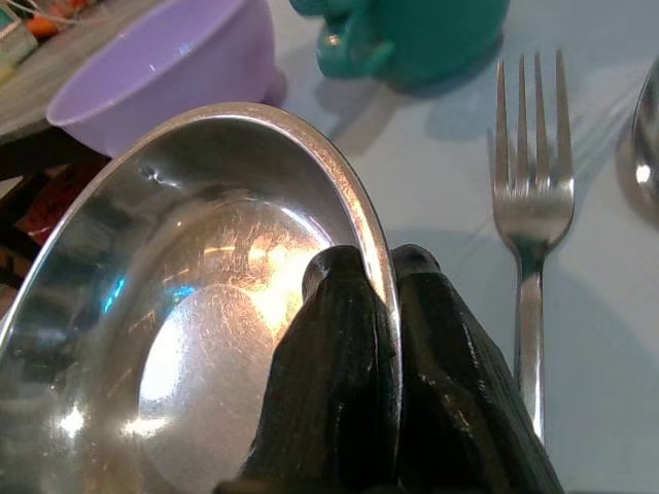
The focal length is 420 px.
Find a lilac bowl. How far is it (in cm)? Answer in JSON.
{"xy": [193, 54], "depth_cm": 17.2}
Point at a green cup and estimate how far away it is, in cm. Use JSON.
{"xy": [410, 43], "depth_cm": 15.6}
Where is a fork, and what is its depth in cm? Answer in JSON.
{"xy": [531, 189], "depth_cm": 12.9}
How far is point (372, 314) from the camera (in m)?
0.070
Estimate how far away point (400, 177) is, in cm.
15.8
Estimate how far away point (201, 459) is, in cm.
12.7
